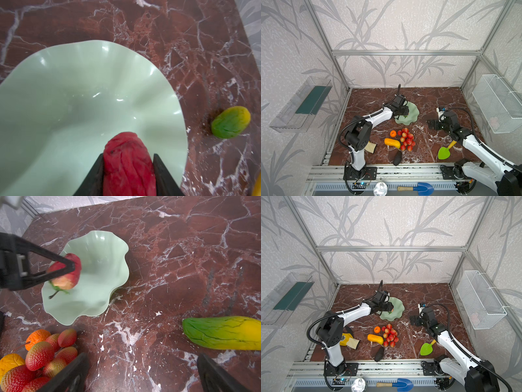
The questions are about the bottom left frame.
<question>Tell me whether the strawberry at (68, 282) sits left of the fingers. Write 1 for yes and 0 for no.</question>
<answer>1</answer>
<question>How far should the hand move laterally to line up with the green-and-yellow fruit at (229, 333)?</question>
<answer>13.1 cm to the right</answer>
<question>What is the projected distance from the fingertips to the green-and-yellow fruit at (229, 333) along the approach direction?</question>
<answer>5.7 cm</answer>
